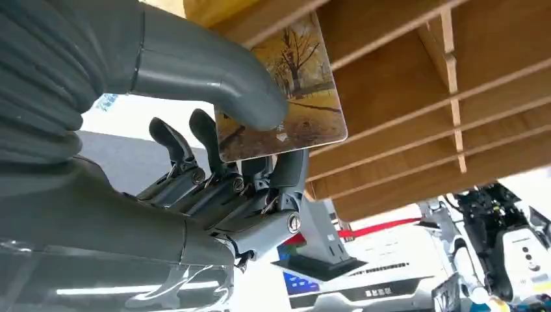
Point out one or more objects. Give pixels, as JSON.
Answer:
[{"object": "card", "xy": [295, 97]}]

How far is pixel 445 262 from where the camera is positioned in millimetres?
6327

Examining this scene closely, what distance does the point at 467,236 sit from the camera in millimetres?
1784

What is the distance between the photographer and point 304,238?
1.434m

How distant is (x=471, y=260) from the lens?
1.644 metres
